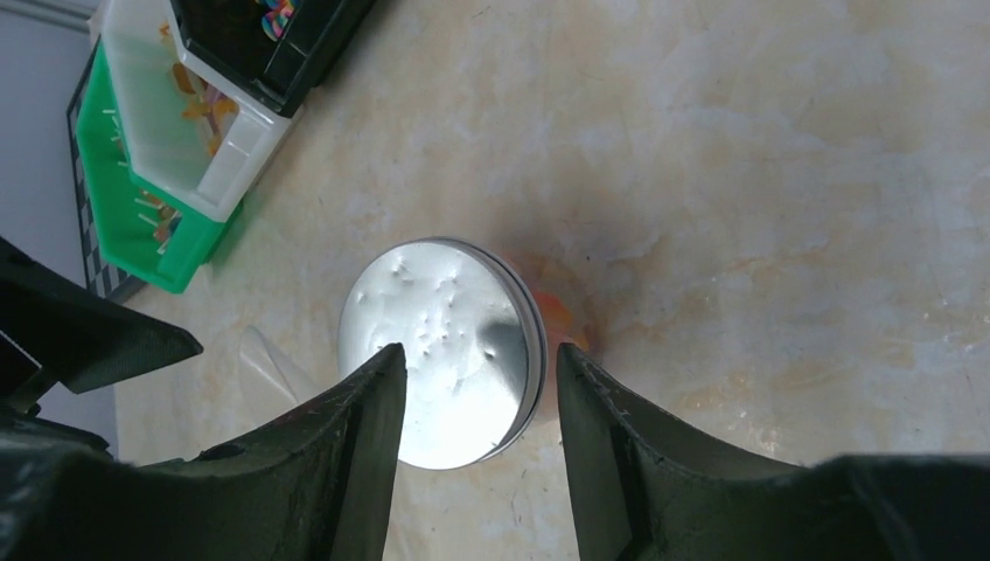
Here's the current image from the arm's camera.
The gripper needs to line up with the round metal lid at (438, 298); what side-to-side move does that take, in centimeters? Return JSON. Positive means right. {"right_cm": -1.6}
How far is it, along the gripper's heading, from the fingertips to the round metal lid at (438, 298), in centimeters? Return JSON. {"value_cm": 3.0}
